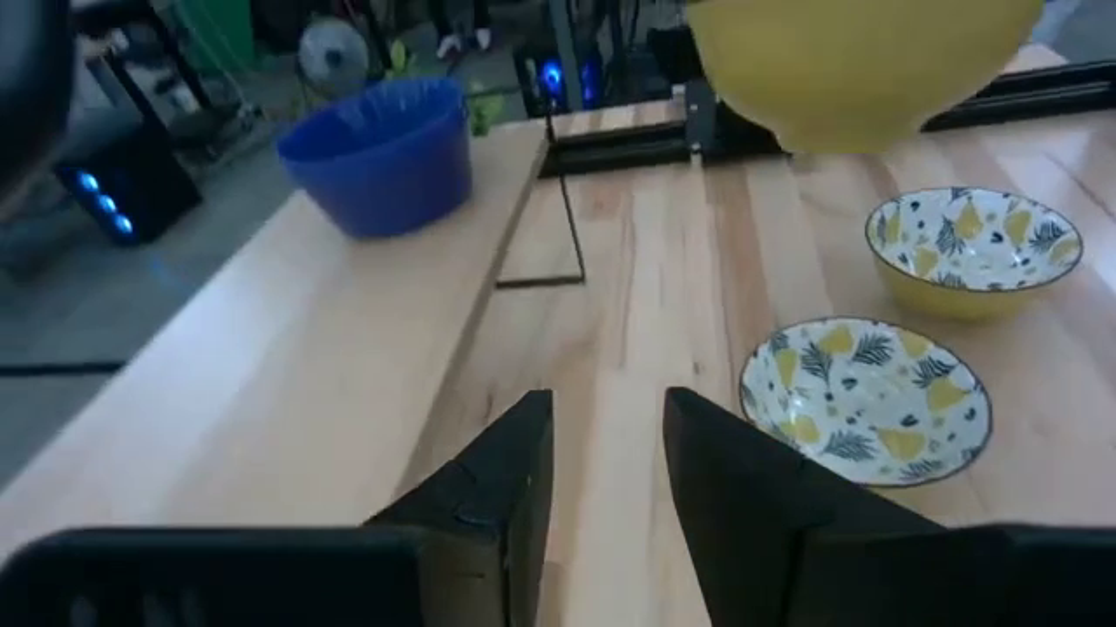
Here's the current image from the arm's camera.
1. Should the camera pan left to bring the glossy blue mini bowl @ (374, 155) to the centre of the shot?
yes
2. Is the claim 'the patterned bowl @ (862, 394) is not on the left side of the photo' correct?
yes
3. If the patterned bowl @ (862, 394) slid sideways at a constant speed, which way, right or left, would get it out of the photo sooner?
right
